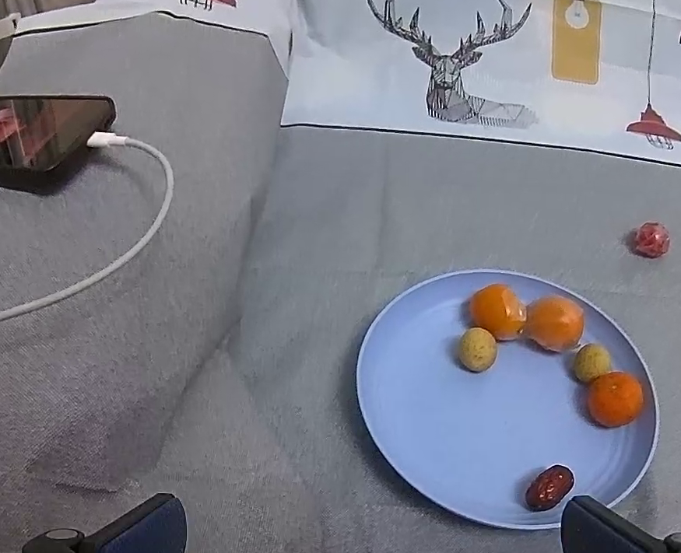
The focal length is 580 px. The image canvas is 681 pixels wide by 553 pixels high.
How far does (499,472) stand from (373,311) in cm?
15.1

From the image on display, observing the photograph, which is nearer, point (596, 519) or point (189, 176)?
point (596, 519)

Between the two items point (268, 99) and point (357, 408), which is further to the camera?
point (268, 99)

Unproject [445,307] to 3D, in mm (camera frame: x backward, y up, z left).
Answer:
(-410, -22, -75)

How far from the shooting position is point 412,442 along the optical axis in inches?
13.34

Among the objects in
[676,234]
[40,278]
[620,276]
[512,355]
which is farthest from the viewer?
[676,234]

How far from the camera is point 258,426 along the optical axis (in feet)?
1.11

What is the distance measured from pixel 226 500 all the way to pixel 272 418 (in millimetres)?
88

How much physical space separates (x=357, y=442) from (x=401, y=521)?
58 millimetres

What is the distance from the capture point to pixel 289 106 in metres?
0.62

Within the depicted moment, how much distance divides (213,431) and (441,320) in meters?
0.18

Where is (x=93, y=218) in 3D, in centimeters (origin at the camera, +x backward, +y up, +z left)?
(-28.2, 3.3, 12.9)

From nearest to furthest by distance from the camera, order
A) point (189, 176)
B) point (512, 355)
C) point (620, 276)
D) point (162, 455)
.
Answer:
1. point (162, 455)
2. point (189, 176)
3. point (512, 355)
4. point (620, 276)

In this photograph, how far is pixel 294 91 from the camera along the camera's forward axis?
629 millimetres

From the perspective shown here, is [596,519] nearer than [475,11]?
Yes

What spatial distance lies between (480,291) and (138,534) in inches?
12.75

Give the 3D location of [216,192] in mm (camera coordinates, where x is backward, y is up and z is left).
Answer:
(-353, 53, 77)

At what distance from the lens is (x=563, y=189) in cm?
53.1

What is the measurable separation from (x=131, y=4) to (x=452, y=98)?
0.36 meters

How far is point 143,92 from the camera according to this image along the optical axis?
1.225 feet

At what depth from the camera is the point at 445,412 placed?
355 millimetres

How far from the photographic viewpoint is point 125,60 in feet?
1.29

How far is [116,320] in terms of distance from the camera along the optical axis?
0.851 ft
